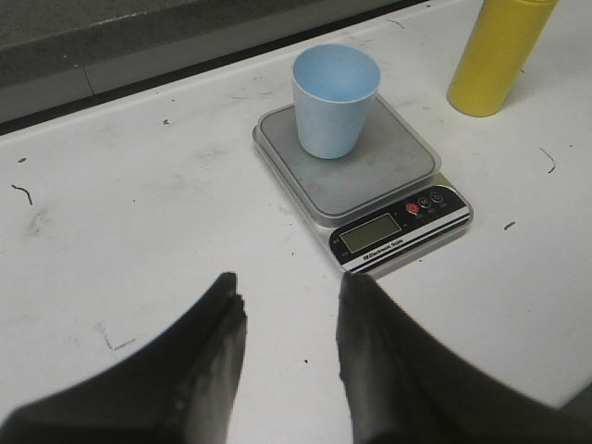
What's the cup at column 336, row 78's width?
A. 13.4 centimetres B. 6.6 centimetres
B
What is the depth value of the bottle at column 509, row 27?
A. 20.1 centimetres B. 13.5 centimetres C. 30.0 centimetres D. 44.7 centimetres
D
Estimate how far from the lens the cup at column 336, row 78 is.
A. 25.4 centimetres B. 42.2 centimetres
B
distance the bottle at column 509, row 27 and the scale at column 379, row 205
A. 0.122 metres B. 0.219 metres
B
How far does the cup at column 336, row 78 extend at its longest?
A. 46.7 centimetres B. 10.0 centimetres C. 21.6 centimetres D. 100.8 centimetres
B
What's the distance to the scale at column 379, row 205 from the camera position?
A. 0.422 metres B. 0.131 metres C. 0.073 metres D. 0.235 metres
A
